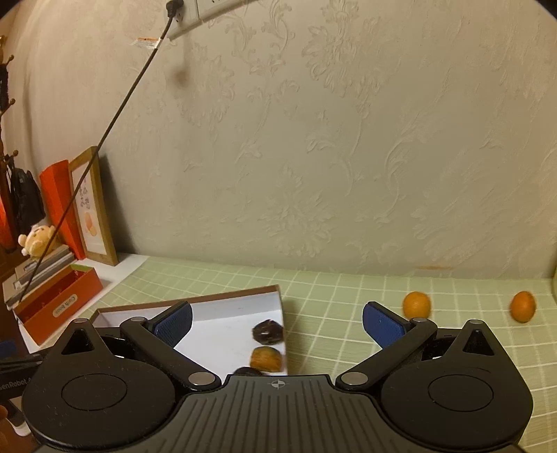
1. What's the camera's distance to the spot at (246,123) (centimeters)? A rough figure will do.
41
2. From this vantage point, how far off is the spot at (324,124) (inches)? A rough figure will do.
14
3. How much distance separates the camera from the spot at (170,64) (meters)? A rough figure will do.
0.40
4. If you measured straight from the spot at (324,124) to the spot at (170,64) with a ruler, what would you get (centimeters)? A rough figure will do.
34
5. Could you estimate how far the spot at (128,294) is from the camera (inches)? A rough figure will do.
19
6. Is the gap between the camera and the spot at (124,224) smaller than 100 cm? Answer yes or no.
yes
